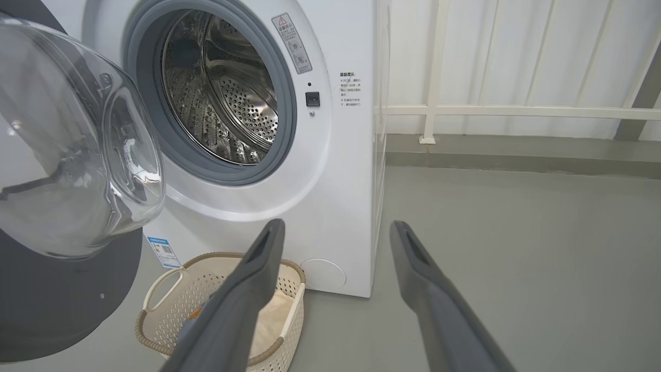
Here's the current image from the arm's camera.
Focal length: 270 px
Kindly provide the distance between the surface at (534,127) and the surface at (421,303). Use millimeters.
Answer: 1382
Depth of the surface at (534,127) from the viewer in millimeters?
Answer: 1124
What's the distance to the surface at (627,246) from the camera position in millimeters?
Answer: 660
